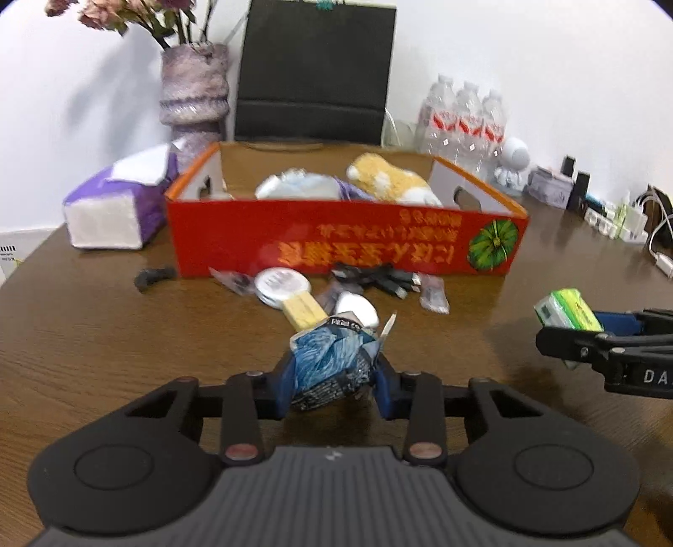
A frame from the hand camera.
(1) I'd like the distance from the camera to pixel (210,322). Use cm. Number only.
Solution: 21.0
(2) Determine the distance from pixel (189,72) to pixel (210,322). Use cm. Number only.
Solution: 44.8
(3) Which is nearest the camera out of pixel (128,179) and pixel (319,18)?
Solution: pixel (128,179)
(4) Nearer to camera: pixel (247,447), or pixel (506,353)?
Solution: pixel (247,447)
